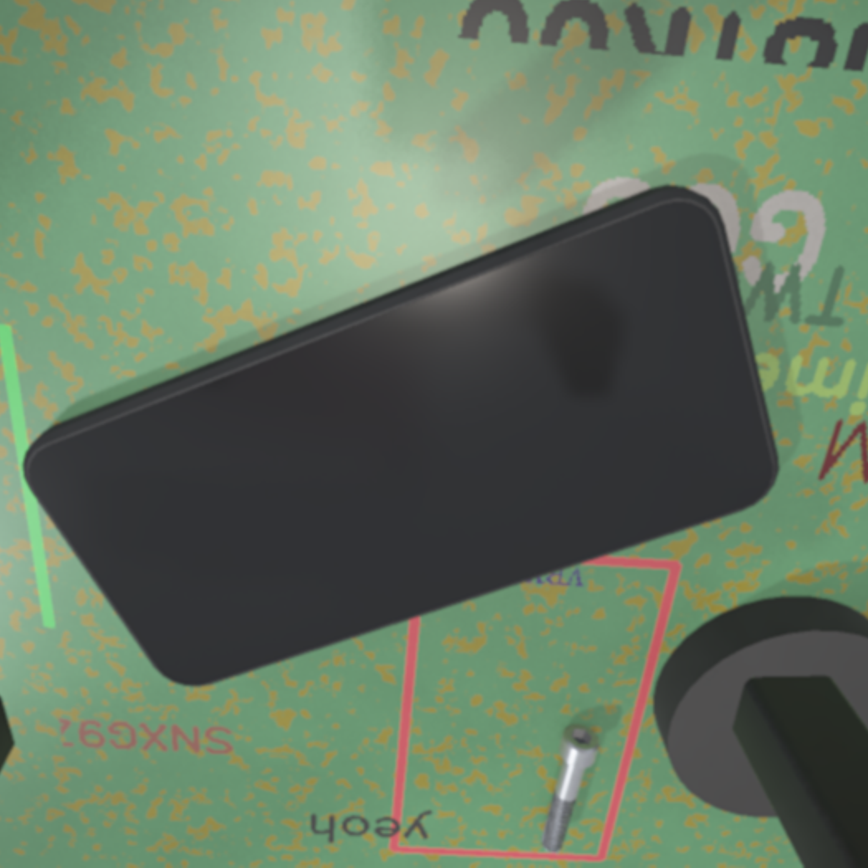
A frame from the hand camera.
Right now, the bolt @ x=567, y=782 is 118mm from the gripper tips.
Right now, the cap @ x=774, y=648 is 111mm from the gripper tips.
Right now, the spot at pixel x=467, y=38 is 110mm from the gripper tips.
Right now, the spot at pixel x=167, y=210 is 98mm from the gripper tips.
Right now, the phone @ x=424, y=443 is 64mm from the gripper tips.
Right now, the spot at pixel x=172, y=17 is 117mm from the gripper tips.
